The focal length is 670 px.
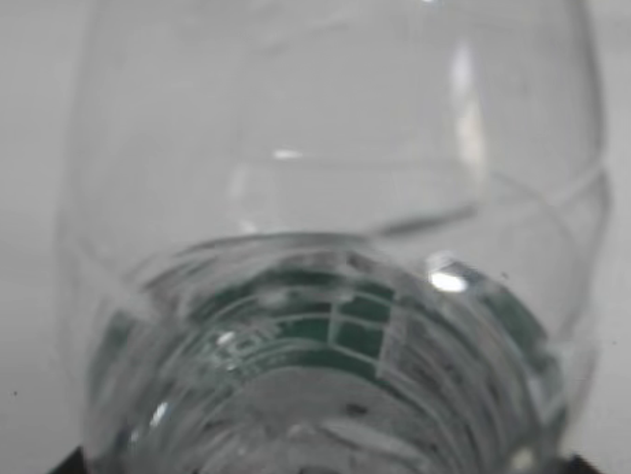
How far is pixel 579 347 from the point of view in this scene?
214 millimetres

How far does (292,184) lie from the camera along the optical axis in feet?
0.935

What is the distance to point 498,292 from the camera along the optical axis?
233 millimetres

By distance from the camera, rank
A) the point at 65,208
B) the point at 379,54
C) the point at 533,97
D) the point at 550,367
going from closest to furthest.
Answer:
the point at 550,367, the point at 65,208, the point at 533,97, the point at 379,54

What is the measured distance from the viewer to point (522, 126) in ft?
1.062

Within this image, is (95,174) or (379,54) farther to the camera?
(379,54)

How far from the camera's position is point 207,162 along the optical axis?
0.297 m

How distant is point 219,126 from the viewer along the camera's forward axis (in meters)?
0.321

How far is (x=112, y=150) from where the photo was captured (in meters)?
0.305

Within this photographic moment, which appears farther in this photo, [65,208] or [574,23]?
[574,23]

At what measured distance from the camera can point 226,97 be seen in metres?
0.344

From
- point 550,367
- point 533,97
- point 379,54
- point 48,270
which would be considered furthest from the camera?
point 379,54

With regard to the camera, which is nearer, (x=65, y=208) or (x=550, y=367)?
(x=550, y=367)

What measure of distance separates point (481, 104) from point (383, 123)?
2.08 inches

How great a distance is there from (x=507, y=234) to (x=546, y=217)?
0.022m

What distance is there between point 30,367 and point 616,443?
0.560ft

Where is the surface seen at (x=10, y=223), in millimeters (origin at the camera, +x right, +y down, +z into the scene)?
(-119, -5, 261)

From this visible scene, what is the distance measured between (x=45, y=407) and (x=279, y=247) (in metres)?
0.094

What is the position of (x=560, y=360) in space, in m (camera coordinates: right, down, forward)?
(0.075, 0.038, 0.209)

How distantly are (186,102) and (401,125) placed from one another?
0.108 meters

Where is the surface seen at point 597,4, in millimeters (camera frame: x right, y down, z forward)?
(178, -146, 435)

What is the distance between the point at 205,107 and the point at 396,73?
0.346ft

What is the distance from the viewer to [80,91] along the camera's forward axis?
0.349 m
